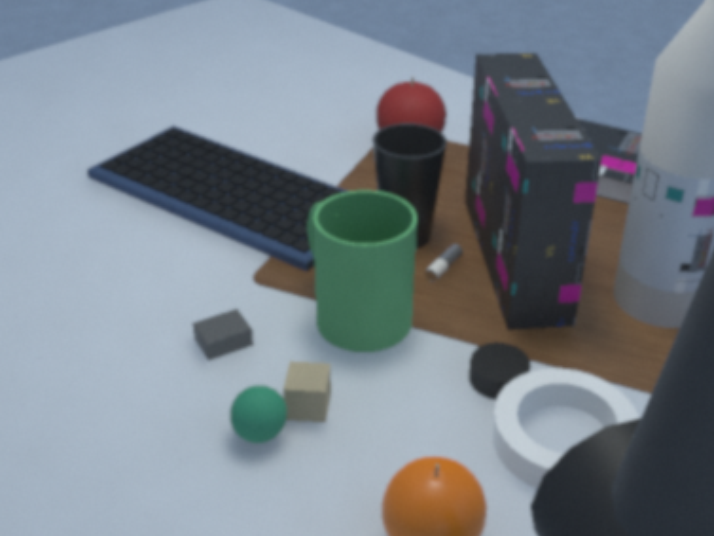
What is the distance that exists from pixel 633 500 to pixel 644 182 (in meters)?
0.432

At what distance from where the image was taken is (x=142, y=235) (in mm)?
955

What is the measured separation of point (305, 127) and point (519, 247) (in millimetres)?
448

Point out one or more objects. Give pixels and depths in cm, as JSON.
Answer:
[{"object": "cap", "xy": [497, 368], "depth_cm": 76.3}, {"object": "ball", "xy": [258, 413], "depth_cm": 70.0}, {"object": "mug", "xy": [364, 275], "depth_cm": 76.0}, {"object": "block", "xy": [307, 391], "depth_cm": 72.5}]

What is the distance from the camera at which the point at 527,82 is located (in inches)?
33.54

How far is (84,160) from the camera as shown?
1080 mm

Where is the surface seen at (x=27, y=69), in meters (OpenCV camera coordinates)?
(-0.441, -0.268, 1.282)

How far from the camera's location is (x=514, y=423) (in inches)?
27.82

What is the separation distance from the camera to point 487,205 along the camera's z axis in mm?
886

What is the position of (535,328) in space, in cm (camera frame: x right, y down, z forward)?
(15.9, 5.4, 83.1)

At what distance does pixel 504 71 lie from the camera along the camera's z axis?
2.862 ft

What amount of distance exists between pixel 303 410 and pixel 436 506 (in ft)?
0.559

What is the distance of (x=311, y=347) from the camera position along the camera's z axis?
0.816m

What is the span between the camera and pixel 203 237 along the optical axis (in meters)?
0.953
